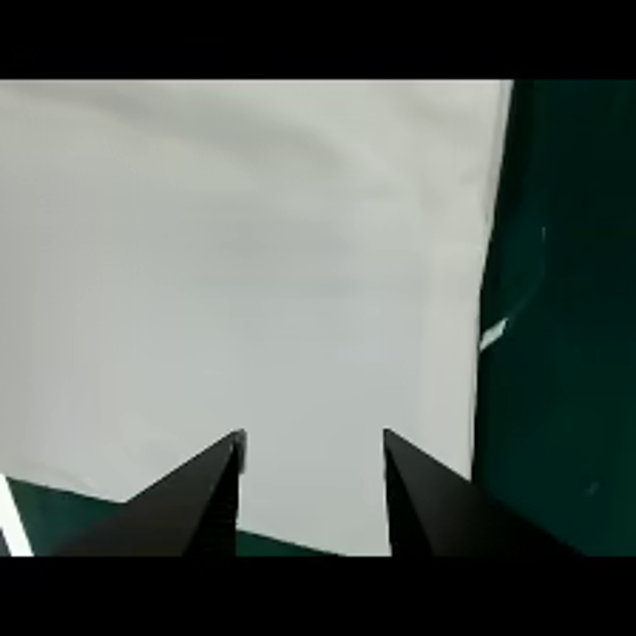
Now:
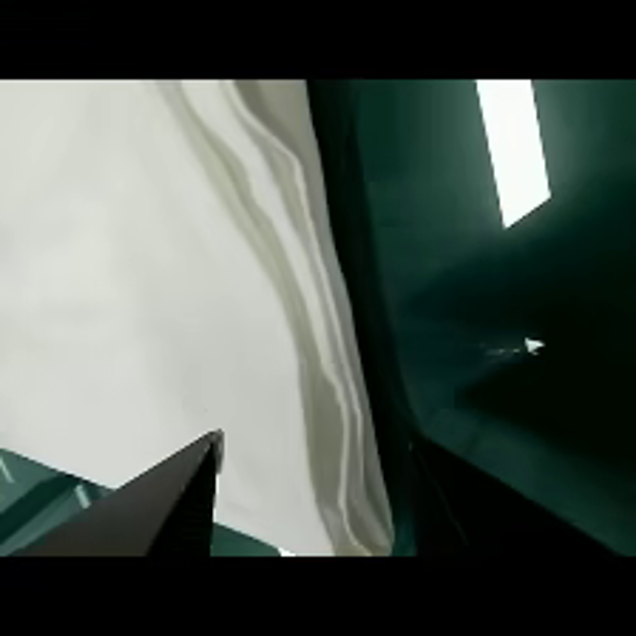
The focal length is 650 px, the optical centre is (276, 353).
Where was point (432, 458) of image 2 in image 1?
on the gripper
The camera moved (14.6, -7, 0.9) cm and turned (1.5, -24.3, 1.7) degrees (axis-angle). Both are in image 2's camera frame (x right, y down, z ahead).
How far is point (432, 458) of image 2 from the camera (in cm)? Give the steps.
Match in image 1: it moves with the camera, so can't triangulate
Estimated depth: about 14.3 cm
